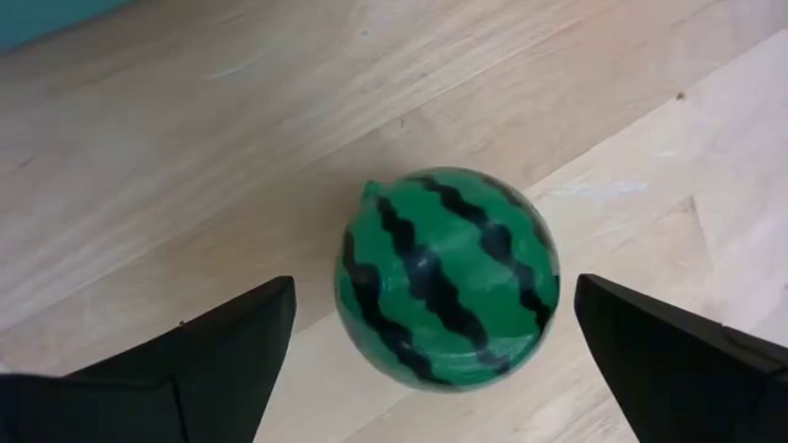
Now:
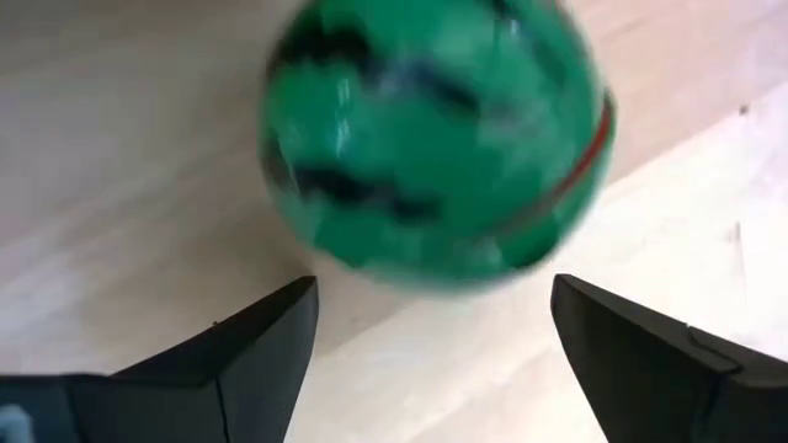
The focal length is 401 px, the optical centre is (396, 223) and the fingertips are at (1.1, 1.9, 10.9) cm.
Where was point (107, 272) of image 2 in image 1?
[142, 247]
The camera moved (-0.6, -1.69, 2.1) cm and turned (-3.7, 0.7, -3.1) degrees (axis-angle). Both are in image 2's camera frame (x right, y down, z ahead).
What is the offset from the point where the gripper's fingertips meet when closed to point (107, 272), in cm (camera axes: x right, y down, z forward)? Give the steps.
Match in image 1: (142, 247)
Lens distortion: small
Corrected for the turn = (142, 247) rotated by (3.7, -0.7, 3.1) degrees = (135, 207)
Parallax in y = 207 − 272 = -65 px
Pixels from centre = 207 − 223 = -16 px
Depth = (focal length × move down − pixels from centre × move ahead) / parallax = (401 × (-1.69) − (-16) × 2.1) / (-65) = (-677.69 − (-33.6)) / (-65) = -644.09 / (-65) = 9.9 cm
Right of the camera = (x − centre x) × depth / focal length = (107 − 396) × 9.9 / 401 = -7.1 cm
Down from the camera = (y − centre y) × depth / focal length = (272 − 223) × 9.9 / 401 = 1.2 cm
Offset = (right, down, depth) − fingertips = (-7.1, 1.2, 9.9) − (1.1, 1.9, 10.9) = (-8.2, -0.7, -1.0) cm
Between the fingers? no
